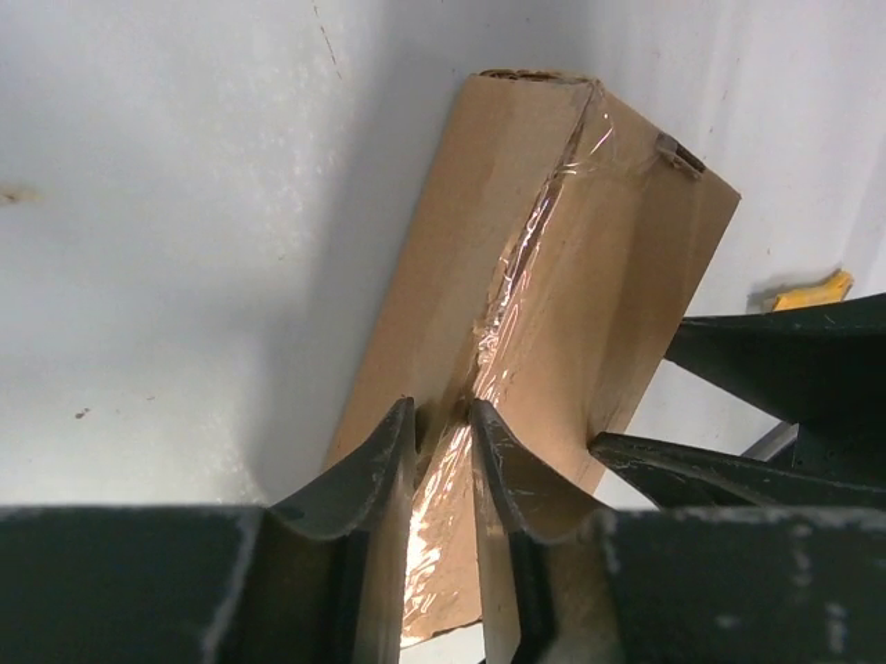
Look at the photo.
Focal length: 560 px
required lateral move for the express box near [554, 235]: right
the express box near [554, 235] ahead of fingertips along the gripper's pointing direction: 3 centimeters
